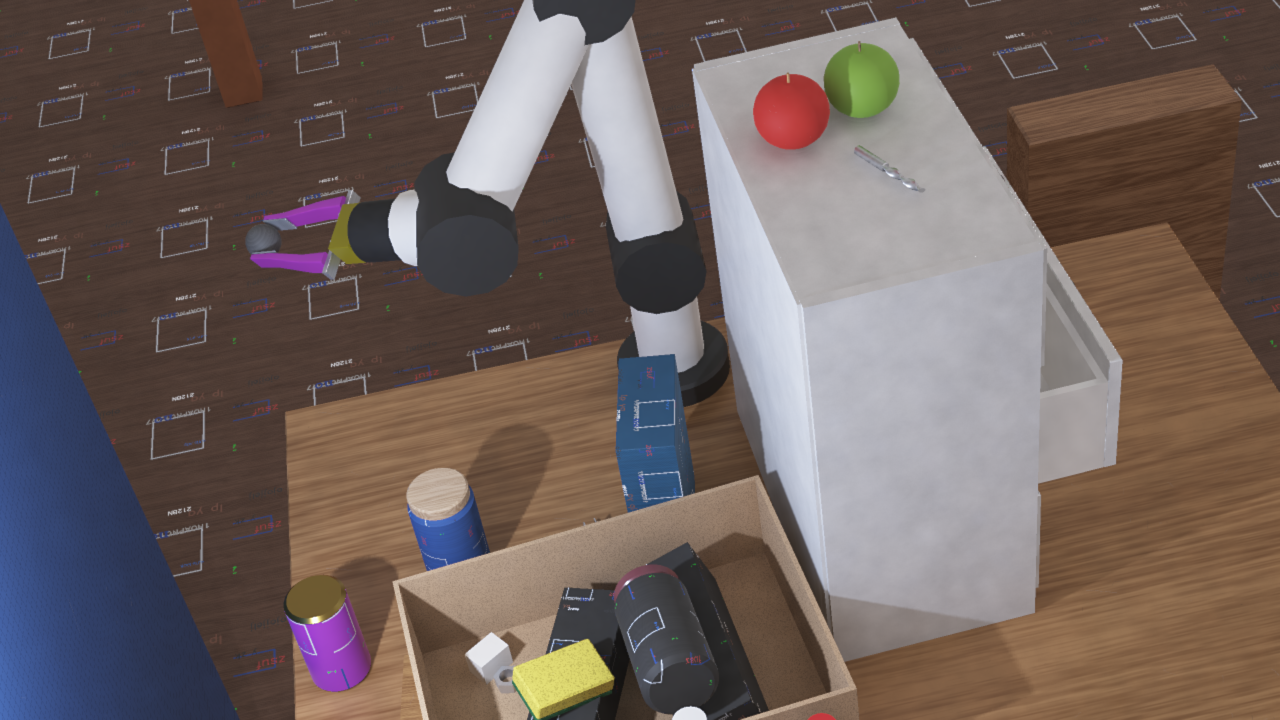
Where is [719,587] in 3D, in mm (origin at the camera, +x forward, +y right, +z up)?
(1956, 86, -247)

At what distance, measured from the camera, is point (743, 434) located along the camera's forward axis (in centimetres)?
213.1

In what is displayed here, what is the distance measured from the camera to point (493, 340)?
375.1cm

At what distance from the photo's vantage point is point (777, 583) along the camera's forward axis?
1.949 metres

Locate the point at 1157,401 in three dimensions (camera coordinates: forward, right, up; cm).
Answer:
(208.2, 59.9, -4.8)

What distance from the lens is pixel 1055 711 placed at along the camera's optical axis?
1786mm

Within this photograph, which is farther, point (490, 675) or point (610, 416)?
point (610, 416)

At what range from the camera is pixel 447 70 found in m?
4.550

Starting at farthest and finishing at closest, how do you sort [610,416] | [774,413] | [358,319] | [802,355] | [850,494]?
[358,319] → [610,416] → [774,413] → [850,494] → [802,355]

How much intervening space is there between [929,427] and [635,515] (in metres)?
0.369

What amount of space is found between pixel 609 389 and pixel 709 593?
0.446 metres

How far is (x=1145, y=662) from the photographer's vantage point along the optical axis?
1.815 m

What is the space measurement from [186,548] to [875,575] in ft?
6.472

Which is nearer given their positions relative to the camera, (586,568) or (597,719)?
(597,719)

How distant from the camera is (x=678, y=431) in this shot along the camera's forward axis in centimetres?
191.5

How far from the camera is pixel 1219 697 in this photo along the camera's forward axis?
177.3 centimetres

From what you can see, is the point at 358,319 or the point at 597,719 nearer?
the point at 597,719

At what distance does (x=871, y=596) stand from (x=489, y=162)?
22.99 inches

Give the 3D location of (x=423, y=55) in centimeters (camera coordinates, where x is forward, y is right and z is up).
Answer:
(461.9, -55.6, 78.2)

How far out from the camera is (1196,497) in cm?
196.7

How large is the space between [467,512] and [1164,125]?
1234 mm

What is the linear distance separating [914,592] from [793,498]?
156 mm

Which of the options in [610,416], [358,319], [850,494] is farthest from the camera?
[358,319]
